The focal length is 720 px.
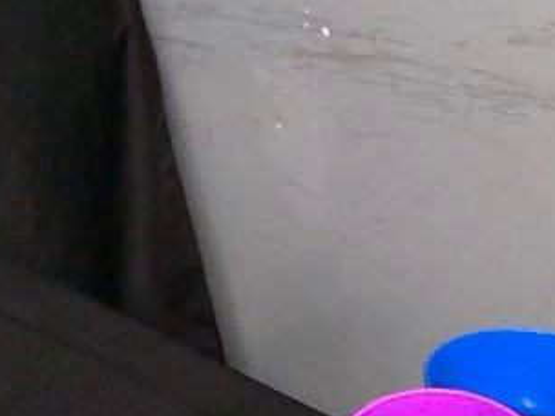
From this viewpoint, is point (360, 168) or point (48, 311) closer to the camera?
point (48, 311)

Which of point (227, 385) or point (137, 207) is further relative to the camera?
point (137, 207)

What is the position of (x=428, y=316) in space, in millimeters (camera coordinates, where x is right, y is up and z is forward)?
(162, -117, 755)

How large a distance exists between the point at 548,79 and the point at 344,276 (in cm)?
36.1

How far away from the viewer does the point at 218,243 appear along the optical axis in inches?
39.56

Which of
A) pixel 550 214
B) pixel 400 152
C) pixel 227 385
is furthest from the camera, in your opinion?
pixel 400 152

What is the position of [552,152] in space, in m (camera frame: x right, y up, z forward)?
(0.229, 0.047, 0.577)

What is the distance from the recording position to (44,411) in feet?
1.689

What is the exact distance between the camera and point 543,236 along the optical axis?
2.005 feet

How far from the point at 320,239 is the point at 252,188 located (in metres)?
0.117

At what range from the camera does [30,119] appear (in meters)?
0.826

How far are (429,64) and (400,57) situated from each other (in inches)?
1.31

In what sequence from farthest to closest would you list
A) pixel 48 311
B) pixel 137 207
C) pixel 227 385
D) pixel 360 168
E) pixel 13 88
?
pixel 137 207 → pixel 13 88 → pixel 360 168 → pixel 48 311 → pixel 227 385

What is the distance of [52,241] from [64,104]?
0.157m

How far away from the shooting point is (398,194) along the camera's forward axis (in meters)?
0.724

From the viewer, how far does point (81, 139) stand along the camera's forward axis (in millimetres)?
875

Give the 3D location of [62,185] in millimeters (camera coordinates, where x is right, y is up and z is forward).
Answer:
(-241, 25, 872)

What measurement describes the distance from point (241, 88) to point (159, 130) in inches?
5.47

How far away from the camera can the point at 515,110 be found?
589 mm

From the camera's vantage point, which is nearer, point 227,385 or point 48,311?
point 227,385

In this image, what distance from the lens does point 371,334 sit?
83.6 centimetres

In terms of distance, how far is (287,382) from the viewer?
1.011 m

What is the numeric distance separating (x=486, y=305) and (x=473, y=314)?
22mm
